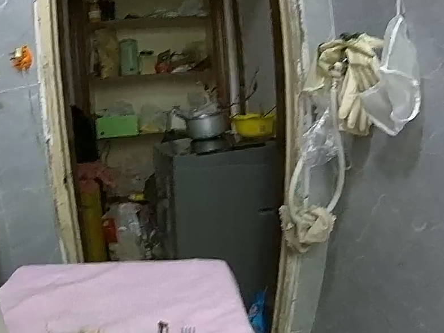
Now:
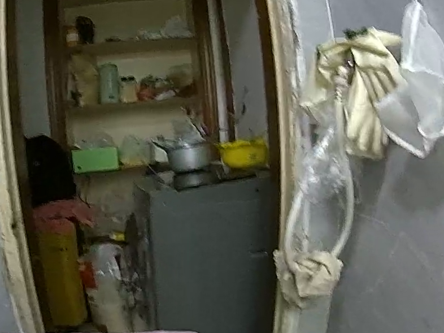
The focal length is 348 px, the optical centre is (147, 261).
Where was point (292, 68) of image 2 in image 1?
[298, 59]
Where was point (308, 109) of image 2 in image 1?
[310, 93]
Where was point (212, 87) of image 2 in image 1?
[224, 63]
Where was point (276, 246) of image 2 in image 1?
[281, 202]
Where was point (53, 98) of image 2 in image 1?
[78, 69]
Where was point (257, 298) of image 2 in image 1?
[264, 251]
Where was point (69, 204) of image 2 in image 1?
[93, 167]
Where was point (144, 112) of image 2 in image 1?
[161, 84]
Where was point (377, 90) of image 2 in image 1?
[363, 83]
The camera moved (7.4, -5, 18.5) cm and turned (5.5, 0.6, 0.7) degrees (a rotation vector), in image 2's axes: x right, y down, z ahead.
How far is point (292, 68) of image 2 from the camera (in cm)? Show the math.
Same point in image 1: (298, 59)
Lens distortion: too large to triangulate
Estimated depth ≈ 68.1 cm
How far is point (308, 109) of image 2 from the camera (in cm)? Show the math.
Same point in image 1: (310, 93)
Lens distortion: too large to triangulate
Estimated depth ≈ 64.4 cm
